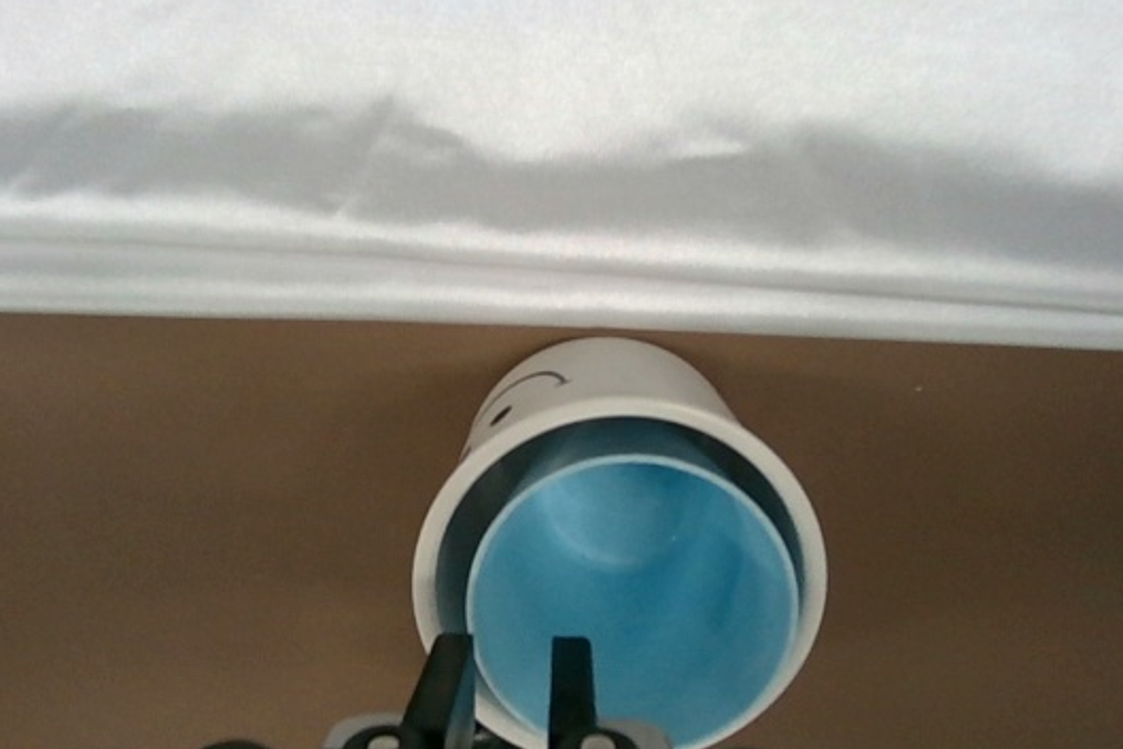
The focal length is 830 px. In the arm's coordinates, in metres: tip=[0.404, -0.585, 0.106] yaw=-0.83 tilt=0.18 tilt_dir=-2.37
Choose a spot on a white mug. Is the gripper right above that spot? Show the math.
White mug: pixel (599, 378)
Going straight down, the gripper lands at: (523, 566)
Error right in the image ≈ 0.021 m
Error up in the image ≈ 0.054 m
Image right, in the arm's axes = (cos(yaw), sin(yaw)) = (cos(-0.83), sin(-0.83)) = (0.675, -0.738)
Image up, in the arm's axes = (-sin(yaw), cos(yaw)) = (0.738, 0.675)
Move = error right × image right + error up × image up = 0.021 × (0.675, -0.738) + 0.054 × (0.738, 0.675) = (0.054, 0.021) m
Target = tip + move = (0.404, -0.585) + (0.054, 0.021) = (0.458, -0.564) m
Length of the move = √(0.054² + 0.021²) = 0.058 m
Lined up (within 0.02 m)? 0.058 ≥ 0.02, so no
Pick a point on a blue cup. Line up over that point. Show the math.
Blue cup: pixel (640, 590)
Going straight down, the gripper lands at: (523, 566)
Error right in the image ≈ 0.033 m
Error up in the image ≈ -0.018 m
Image right, in the arm's axes = (cos(yaw), sin(yaw)) = (cos(-0.83), sin(-0.83)) = (0.675, -0.738)
Image up, in the arm's axes = (-sin(yaw), cos(yaw)) = (0.738, 0.675)
Move = error right × image right + error up × image up = 0.033 × (0.675, -0.738) + (-0.018) × (0.738, 0.675) = (0.009, -0.037) m
Target = tip + move = (0.404, -0.585) + (0.009, -0.037) = (0.413, -0.622) m
Length of the move = √(0.009² + (-0.037)²) = 0.038 m
Lined up already (within 0.02 m)? 0.038 ≥ 0.02, so no
